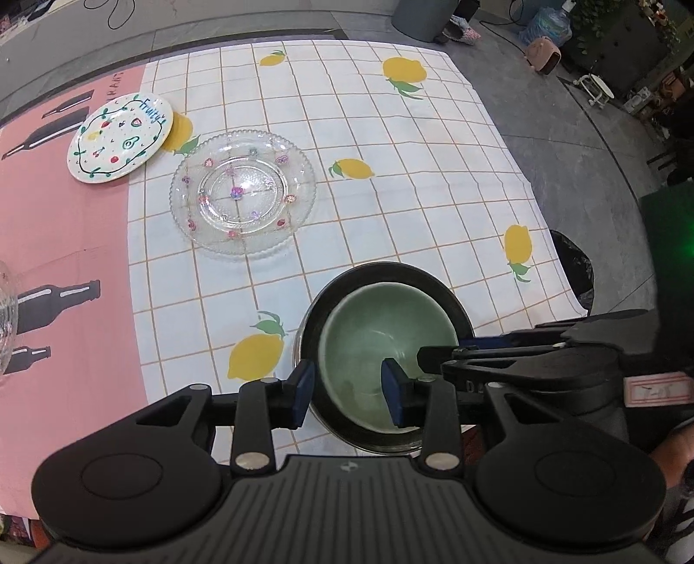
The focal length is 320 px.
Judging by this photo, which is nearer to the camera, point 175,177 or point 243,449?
point 243,449

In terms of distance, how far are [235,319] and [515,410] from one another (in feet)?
0.809

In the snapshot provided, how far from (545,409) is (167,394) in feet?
0.916

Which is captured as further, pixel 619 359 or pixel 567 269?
pixel 567 269

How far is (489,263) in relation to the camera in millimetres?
362

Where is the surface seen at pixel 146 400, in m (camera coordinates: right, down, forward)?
(-0.179, 0.098, 0.236)

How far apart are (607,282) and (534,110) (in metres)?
0.890

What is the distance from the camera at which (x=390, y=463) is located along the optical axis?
0.193 ft

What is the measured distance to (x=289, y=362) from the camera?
0.914 ft

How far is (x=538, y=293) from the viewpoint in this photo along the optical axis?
1.218ft

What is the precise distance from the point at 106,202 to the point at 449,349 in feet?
1.188

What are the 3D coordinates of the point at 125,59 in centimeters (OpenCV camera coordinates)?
(-86.9, -90.1, 78.5)

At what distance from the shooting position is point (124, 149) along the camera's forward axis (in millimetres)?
286

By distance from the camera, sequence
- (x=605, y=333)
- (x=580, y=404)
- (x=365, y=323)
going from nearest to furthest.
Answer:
(x=580, y=404) < (x=605, y=333) < (x=365, y=323)

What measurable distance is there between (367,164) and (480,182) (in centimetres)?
16.2

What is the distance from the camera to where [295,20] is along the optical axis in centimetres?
101.7

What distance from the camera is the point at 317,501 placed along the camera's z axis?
48mm

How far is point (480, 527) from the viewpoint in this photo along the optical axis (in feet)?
0.130

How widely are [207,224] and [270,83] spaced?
0.738 ft

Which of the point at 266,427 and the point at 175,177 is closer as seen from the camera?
the point at 266,427

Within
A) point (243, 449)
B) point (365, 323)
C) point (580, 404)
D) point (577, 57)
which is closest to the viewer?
point (243, 449)

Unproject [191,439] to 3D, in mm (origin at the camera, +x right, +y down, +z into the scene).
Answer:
(-36, 35, 63)

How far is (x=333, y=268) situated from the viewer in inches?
12.32
